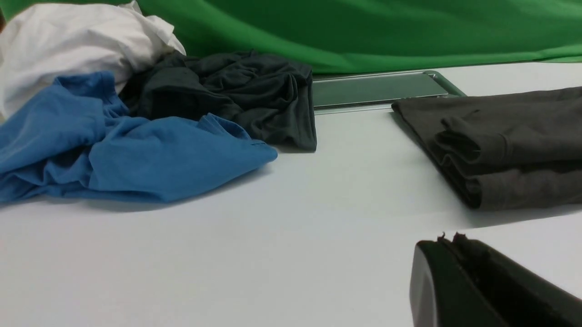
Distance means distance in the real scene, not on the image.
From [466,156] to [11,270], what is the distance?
1.298ft

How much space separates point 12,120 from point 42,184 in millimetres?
87

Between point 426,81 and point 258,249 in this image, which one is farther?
point 426,81

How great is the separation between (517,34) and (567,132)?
328 mm

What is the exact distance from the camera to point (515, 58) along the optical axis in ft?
2.204

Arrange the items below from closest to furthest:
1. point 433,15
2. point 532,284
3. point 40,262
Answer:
point 532,284, point 40,262, point 433,15

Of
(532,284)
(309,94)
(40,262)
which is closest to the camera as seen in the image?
(532,284)

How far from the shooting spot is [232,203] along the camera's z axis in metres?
0.386

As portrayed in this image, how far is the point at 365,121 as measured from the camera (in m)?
0.518

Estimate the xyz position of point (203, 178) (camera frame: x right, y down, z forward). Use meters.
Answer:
(-0.084, 0.009, 0.386)

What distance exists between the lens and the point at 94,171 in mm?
371

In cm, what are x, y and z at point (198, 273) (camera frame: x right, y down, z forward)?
(-7.1, 8.1, 31.5)

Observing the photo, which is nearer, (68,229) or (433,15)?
(68,229)

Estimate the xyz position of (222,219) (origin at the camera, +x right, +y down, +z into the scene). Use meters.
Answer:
(-0.063, 0.045, 0.367)

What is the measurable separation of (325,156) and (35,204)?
0.954 feet

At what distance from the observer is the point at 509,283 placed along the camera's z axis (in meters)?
0.093

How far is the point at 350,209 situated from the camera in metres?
0.372

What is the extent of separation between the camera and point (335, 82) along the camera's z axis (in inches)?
24.50

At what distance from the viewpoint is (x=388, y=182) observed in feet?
1.329

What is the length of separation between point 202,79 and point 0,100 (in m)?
0.228

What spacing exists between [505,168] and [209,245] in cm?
26.2

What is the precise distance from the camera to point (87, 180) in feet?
1.262

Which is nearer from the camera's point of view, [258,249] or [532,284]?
[532,284]
